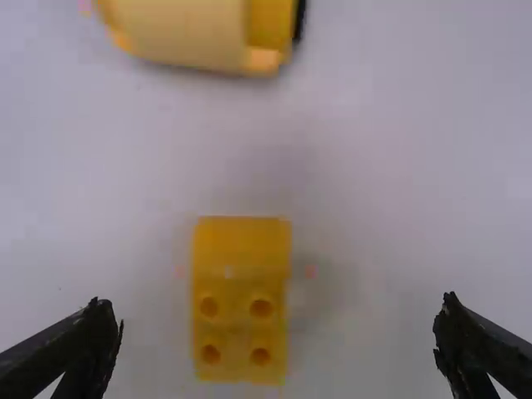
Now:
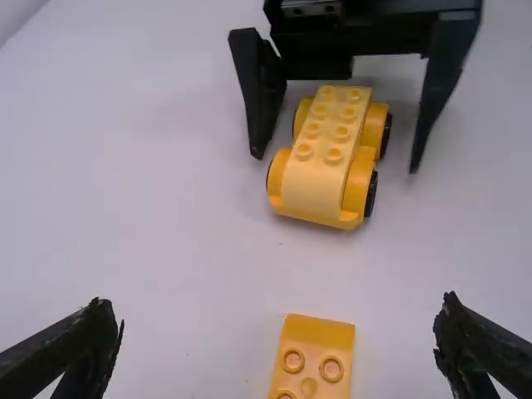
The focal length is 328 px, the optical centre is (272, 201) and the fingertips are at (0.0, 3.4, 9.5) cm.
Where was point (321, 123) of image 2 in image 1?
out of view
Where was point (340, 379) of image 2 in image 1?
[272, 310]
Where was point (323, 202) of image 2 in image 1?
[212, 39]
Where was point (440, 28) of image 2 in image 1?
out of view
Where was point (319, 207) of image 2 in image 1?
[208, 49]
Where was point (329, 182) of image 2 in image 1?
[214, 1]
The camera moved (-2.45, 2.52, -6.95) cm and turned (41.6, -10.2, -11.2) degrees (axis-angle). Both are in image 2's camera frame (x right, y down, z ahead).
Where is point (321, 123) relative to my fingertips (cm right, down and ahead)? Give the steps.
In image 1: out of view, so can't triangulate
Depth: about 18.8 cm
Right of the camera = (x - centre x) * depth / focal length = (321 - 272) * 18.8 / 328 = 2.8 cm
Down from the camera = (y - centre y) * depth / focal length = (123 - 201) * 18.8 / 328 = -4.5 cm
Offset = (right, down, depth) - fingertips = (2.8, -4.5, 18.8) - (0.0, 3.4, 9.5) = (2.8, -7.9, 9.3) cm
Is that point where the fingertips would close? no
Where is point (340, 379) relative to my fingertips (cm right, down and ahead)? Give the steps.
In image 1: (272, 310)
Lens distortion: small
Corrected for the turn = (272, 310) rotated by (-41.6, 10.2, 11.2) degrees = (281, 777)
Parallax in y = 777 - 379 = 398 px
Pixels from centre = 777 - 201 = 576 px
Depth = (focal length * move down - pixels from centre * move ahead) / parallax = (328 * 2.52 - 576 * (-6.95)) / 398 = (826.56 - (-4003.2)) / 398 = 4829.76 / 398 = 12.1 cm
Right of the camera = (x - centre x) * depth / focal length = (340 - 272) * 12.1 / 328 = 2.5 cm
Down from the camera = (y - centre y) * depth / focal length = (379 - 201) * 12.1 / 328 = 6.6 cm
Offset = (right, down, depth) - fingertips = (2.5, 6.6, 12.1) - (0.0, 3.4, 9.5) = (2.5, 3.2, 2.6) cm
Is that point where the fingertips would close? no
